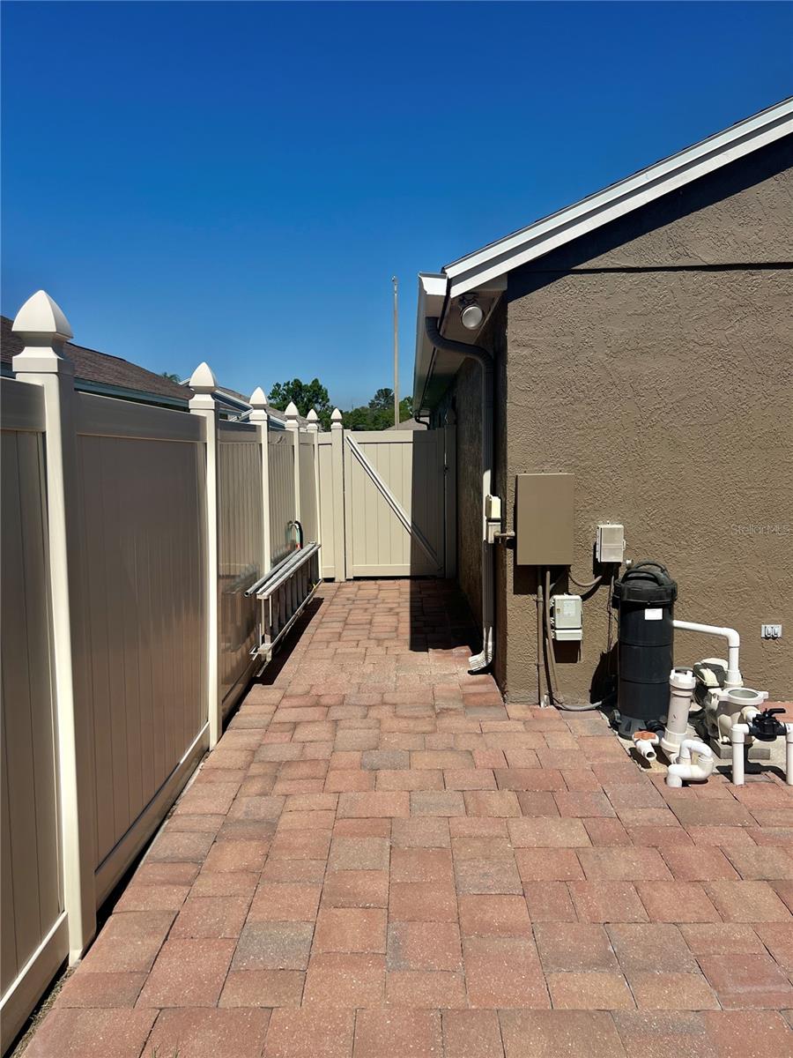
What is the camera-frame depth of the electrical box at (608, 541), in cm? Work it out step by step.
Edge pixels: (610, 523), (610, 564)
True span across the view: about 28.4 cm
Span in pixels = 564 - 523 = 41 px
Focal length: about 680 px
Distance from the camera = focal length * true span / span in pixels = 680 * 28.4 / 41 = 471.0 cm
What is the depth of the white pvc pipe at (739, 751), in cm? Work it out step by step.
Edge pixels: (739, 723), (739, 786)
True span across the view: about 34.0 cm
Span in pixels = 786 - 723 = 63 px
Distance from the camera = focal length * true span / span in pixels = 680 * 34.0 / 63 = 367.0 cm
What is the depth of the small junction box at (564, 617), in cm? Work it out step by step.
Edge pixels: (566, 593), (566, 642)
True span across the view: about 33.6 cm
Span in pixels = 642 - 593 = 49 px
Distance from the camera = focal length * true span / span in pixels = 680 * 33.6 / 49 = 466.3 cm
